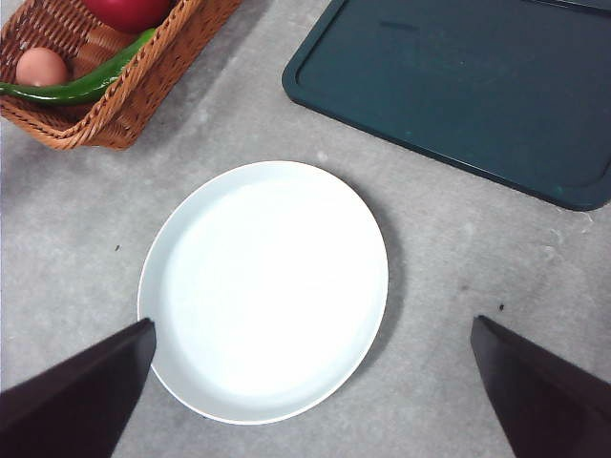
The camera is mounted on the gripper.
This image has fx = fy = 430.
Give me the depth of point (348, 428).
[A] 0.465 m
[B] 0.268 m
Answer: B
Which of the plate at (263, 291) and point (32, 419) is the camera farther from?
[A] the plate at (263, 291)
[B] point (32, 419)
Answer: A
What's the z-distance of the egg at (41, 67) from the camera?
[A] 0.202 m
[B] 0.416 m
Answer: B
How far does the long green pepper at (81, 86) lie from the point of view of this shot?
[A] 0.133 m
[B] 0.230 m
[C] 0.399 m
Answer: C
